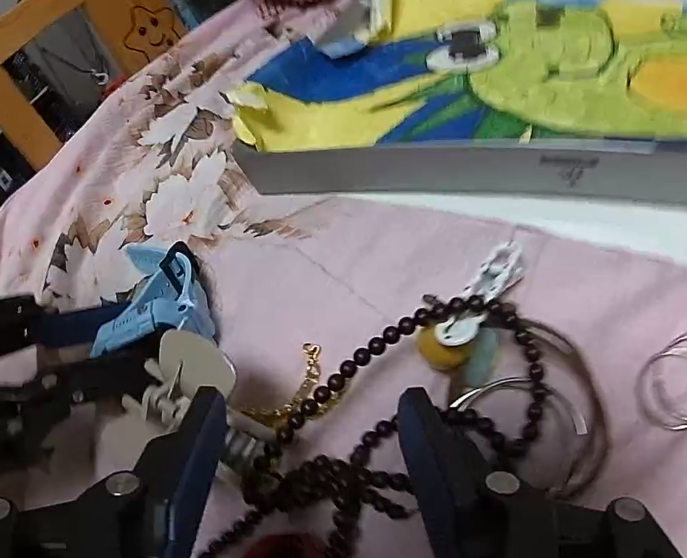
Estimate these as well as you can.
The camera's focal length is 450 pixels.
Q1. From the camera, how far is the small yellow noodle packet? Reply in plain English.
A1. The camera can't see the small yellow noodle packet from here.

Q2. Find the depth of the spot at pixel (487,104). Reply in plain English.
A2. Somewhere near 23.3 cm.

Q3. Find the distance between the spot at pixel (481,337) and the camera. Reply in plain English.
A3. 14.5 cm or so.

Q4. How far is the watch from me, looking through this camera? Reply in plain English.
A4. Approximately 17.6 cm.

